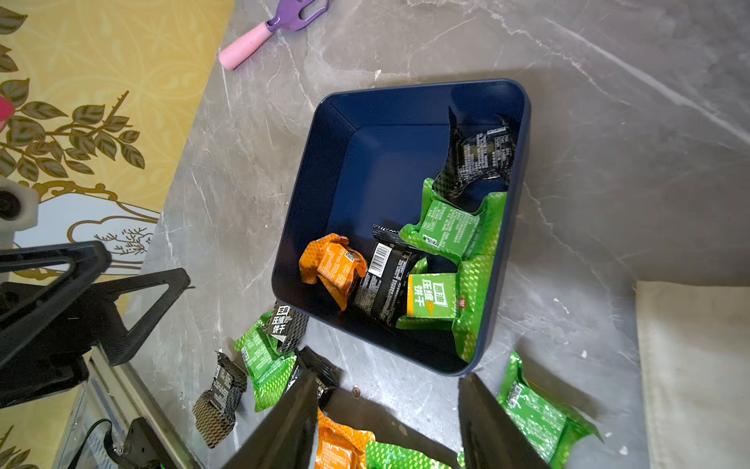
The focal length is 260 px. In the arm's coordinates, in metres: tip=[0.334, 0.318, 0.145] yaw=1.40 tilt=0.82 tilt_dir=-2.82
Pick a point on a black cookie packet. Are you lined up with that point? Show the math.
Black cookie packet: pixel (381, 290)
Spot straight below the gripper: (451, 347)
Gap right in the image: about -0.061 m
Gap up in the image: about 0.038 m
Image right, in the arm's axes = (cos(yaw), sin(yaw)) = (cos(1.40), sin(1.40)) = (0.170, 0.985)
Image up, in the arm's axes = (-sin(yaw), cos(yaw)) = (-0.985, 0.170)
Move = gap right * image right + gap up * image up = -0.061 * (0.170, 0.985) + 0.038 * (-0.985, 0.170) = (-0.048, -0.054) m
Goal = tip + move = (0.334, 0.318) + (-0.048, -0.054) = (0.286, 0.264) m
Distance to move = sqrt((-0.048)^2 + (-0.054)^2) = 0.072 m
Lined up (within 0.02 m)? 0.072 >= 0.02, so no
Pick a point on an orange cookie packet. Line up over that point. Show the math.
Orange cookie packet: pixel (332, 262)
Spot straight below the gripper: (451, 347)
Gap right in the image: about -0.111 m
Gap up in the image: about 0.064 m
Image right, in the arm's axes = (cos(yaw), sin(yaw)) = (cos(1.40), sin(1.40)) = (0.170, 0.985)
Image up, in the arm's axes = (-sin(yaw), cos(yaw)) = (-0.985, 0.170)
Move = gap right * image right + gap up * image up = -0.111 * (0.170, 0.985) + 0.064 * (-0.985, 0.170) = (-0.082, -0.098) m
Goal = tip + move = (0.334, 0.318) + (-0.082, -0.098) = (0.252, 0.220) m
Distance to move = sqrt((-0.082)^2 + (-0.098)^2) = 0.128 m
Lined up before moving (within 0.02 m)? 0.128 >= 0.02, so no
